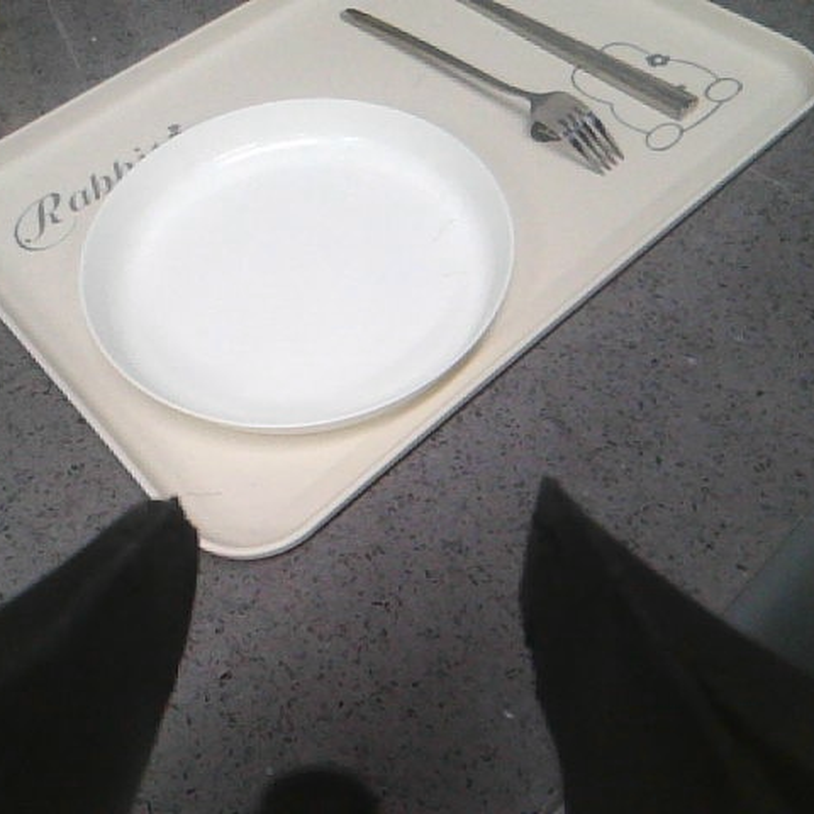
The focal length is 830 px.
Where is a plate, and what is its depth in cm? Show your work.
Pixel: (302, 258)
Endpoints: (82, 265), (511, 265)
Size in the image = 511 − 82 = 429 px
Actual size ≈ 18.1 cm
Distance from the camera = focal length × actual size ÷ size in the image = 830 × 18.1 ÷ 429 = 35.0 cm
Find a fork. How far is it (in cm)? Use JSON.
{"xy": [558, 117], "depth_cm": 40.9}
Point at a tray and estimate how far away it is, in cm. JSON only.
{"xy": [9, 212], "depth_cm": 40.2}
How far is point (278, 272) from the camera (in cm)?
36.7
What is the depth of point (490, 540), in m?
0.294
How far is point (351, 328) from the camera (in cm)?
34.7
